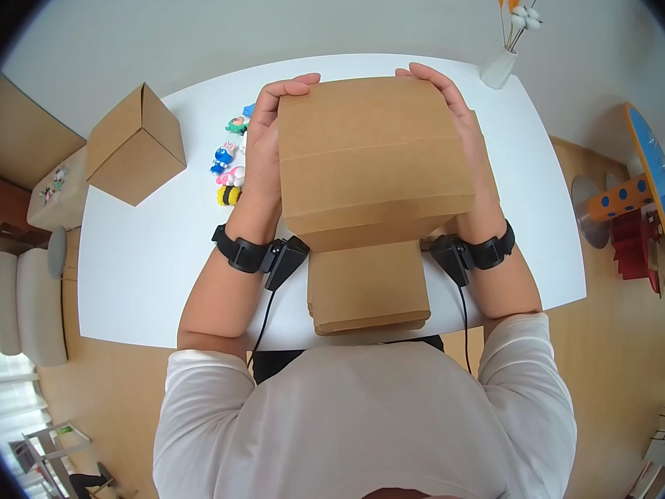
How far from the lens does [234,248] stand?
263 millimetres

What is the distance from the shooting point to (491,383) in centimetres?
21.3

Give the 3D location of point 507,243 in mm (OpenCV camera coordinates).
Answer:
(201, -9, 246)

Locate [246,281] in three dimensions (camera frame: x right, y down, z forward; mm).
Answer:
(-98, 36, 279)

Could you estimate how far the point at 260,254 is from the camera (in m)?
0.281

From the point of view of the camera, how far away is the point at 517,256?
267 millimetres

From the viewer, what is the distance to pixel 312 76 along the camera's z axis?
21.9cm

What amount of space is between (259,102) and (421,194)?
174 mm

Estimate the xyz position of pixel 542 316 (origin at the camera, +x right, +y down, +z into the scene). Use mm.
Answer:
(273, 85, 243)

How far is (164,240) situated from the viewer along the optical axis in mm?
427

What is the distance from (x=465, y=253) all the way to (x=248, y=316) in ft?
0.919

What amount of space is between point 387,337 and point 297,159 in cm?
26.7

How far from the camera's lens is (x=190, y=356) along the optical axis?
0.238 metres

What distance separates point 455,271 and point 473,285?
4.4cm

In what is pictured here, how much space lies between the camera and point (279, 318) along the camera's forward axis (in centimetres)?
37.8

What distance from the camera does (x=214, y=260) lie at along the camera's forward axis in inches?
10.79
